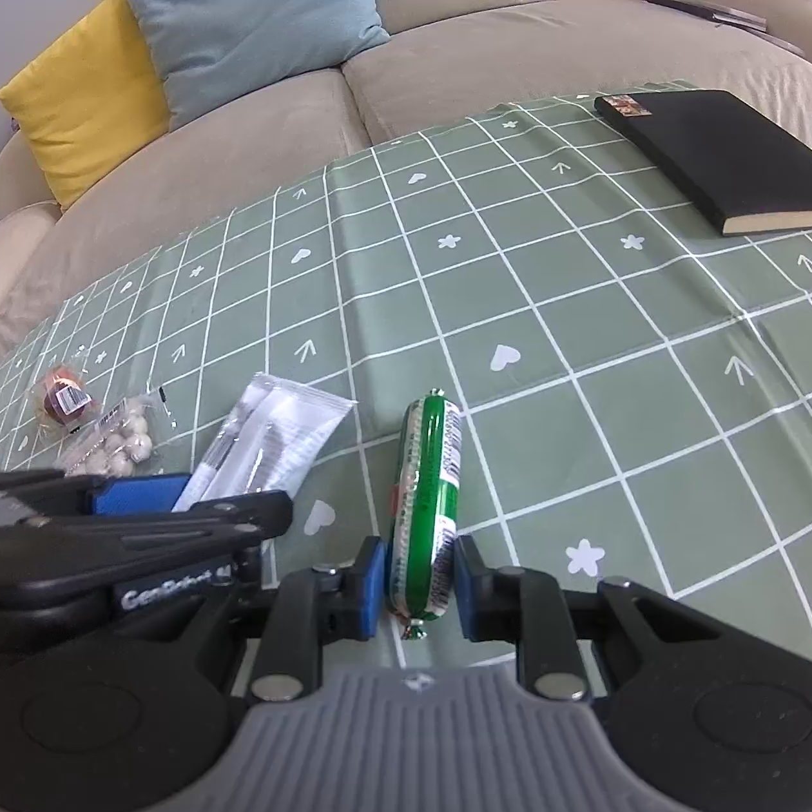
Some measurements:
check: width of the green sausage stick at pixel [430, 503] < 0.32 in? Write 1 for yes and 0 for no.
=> 0
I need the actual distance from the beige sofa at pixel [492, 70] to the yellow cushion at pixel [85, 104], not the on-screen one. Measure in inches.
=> About 33.4 in.
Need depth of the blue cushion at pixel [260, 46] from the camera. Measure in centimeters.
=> About 59.9 cm.
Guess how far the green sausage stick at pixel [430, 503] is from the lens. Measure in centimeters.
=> About 14.1 cm.
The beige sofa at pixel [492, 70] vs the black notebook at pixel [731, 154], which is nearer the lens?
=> The black notebook.
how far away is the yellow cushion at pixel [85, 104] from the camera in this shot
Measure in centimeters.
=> About 63.4 cm.
